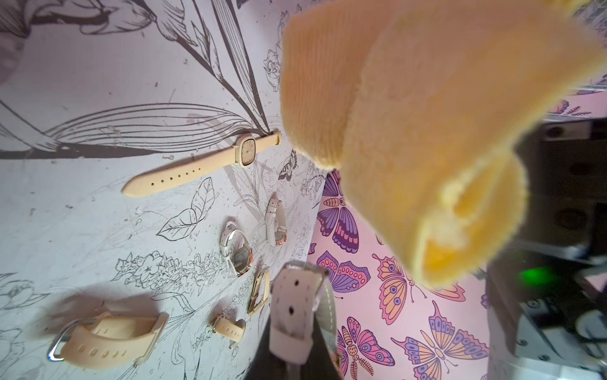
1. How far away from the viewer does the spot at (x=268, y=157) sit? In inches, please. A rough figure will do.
12 in
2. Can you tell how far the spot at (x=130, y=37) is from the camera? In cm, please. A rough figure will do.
12 cm
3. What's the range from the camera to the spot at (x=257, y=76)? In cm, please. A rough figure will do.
25 cm
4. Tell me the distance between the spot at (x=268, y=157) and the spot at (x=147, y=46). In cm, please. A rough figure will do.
19 cm
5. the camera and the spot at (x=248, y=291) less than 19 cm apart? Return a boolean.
false
